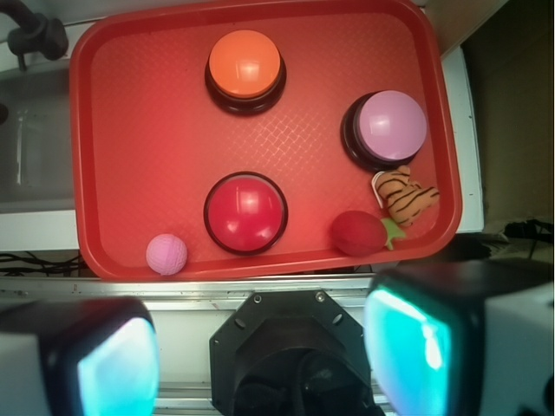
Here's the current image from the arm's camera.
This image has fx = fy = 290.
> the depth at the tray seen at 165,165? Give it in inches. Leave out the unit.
12.3
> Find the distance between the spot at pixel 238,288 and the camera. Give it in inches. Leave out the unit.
11.3
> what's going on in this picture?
a robot's gripper is over a red tray holding three big push buttons, a small pink ball, a striped tiger-like toy and a red toy with a green end.
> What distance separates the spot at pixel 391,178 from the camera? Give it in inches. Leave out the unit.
11.3
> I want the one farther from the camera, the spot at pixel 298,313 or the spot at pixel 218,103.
spot at pixel 218,103
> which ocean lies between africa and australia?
the indian ocean
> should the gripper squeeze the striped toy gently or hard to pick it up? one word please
gently
